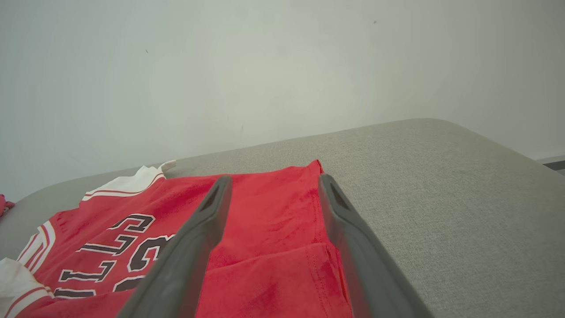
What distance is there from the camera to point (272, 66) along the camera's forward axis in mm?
551

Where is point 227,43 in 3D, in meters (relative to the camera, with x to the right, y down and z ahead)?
(-0.140, -0.325, 0.528)

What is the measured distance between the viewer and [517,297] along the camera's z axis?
148 millimetres

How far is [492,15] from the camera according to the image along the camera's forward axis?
481 millimetres

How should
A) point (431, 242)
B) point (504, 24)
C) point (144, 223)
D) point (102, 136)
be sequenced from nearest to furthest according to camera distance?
point (431, 242)
point (144, 223)
point (504, 24)
point (102, 136)

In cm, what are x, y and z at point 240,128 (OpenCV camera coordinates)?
(-12.4, -13.6, 62.6)

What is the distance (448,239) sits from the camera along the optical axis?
0.20 m

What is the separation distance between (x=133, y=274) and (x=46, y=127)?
0.76 m

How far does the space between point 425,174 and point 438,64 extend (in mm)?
435

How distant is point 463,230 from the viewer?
0.659 feet

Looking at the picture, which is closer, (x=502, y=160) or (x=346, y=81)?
(x=502, y=160)

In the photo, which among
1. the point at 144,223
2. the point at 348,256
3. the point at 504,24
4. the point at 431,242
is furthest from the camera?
the point at 504,24

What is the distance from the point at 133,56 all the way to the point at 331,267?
2.234 feet

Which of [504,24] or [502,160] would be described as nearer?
[502,160]

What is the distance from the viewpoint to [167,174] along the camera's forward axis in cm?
40.4

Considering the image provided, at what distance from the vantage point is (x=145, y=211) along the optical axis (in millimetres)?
271

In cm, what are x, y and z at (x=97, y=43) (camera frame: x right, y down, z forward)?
(-47.8, -33.8, 53.0)

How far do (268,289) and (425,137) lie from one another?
357mm

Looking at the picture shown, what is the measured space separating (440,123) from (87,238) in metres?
0.61

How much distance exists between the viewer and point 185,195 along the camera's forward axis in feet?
0.96

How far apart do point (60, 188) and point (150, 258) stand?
0.45m

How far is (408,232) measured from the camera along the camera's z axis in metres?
0.21

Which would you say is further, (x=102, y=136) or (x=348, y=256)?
(x=102, y=136)
